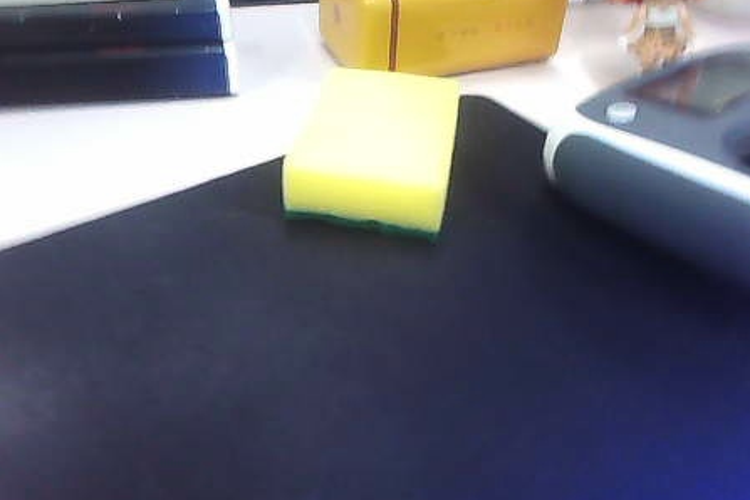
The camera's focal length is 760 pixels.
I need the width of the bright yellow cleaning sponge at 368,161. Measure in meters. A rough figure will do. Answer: Looks like 0.07 m.
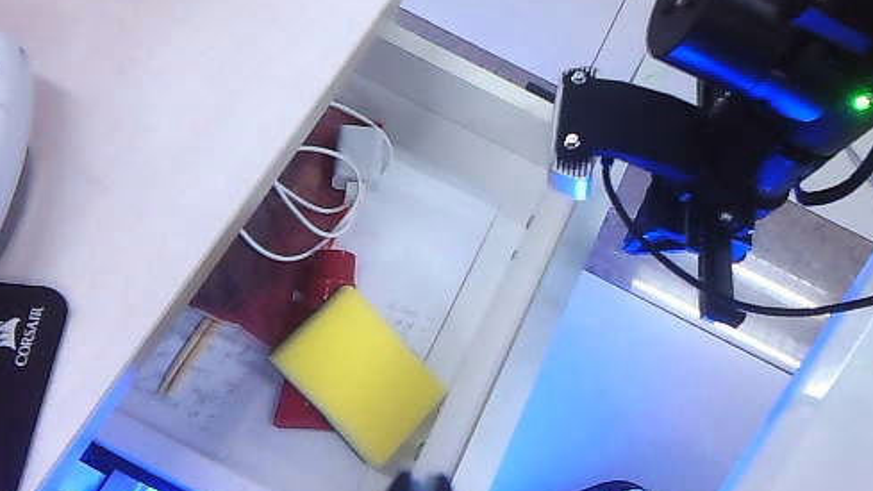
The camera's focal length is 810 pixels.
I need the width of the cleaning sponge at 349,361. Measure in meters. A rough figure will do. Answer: Looks like 0.07 m.
